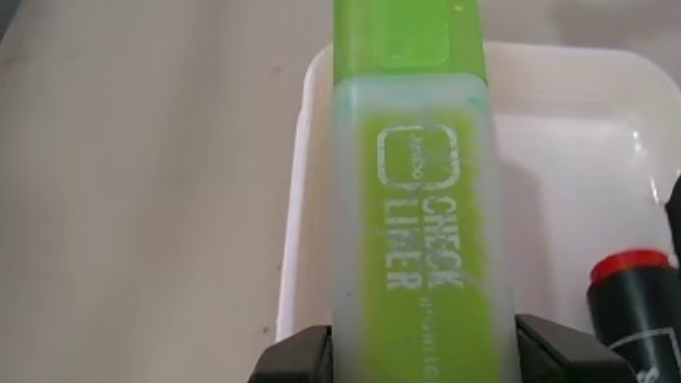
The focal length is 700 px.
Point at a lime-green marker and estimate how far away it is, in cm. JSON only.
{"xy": [415, 215], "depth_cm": 9.7}
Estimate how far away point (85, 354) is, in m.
0.145
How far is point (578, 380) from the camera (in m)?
0.075
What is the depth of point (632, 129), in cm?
17.4
